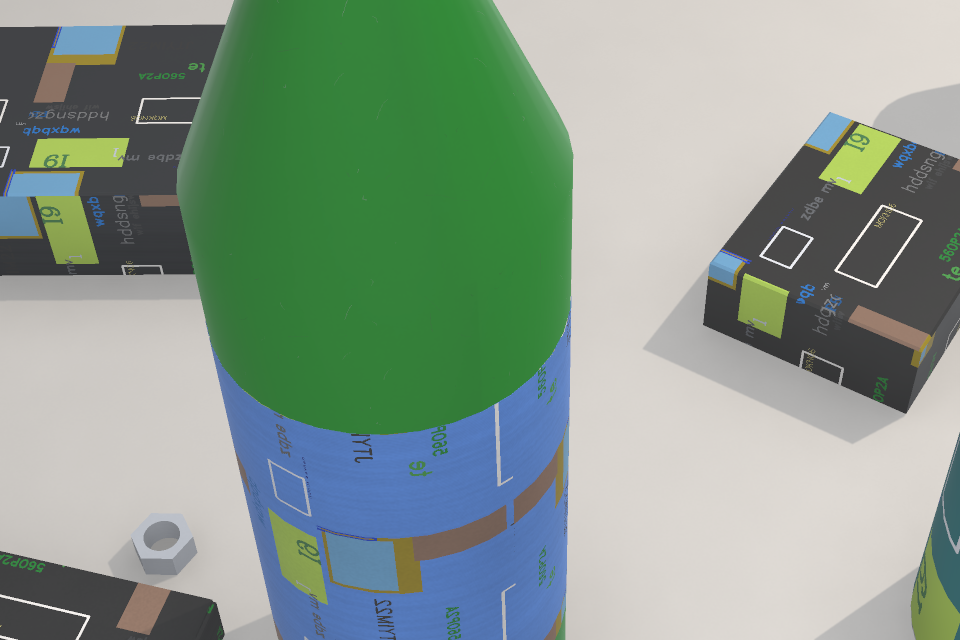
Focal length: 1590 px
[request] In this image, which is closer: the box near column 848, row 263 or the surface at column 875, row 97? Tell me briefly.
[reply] the box near column 848, row 263
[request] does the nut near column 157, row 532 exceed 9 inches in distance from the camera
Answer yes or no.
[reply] yes
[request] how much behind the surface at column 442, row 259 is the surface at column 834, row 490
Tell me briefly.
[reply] That's about 7.9 inches.
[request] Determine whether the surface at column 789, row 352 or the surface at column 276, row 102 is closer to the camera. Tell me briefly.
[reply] Looks like the surface at column 276, row 102.
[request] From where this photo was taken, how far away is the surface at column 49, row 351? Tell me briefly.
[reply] Maybe 20.8 inches.
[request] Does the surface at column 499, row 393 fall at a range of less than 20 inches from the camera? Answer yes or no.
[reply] yes
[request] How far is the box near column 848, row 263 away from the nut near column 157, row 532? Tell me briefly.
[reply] approx 9.0 inches
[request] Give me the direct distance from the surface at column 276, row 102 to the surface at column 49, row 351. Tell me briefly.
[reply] Somewhere around 11.2 inches.
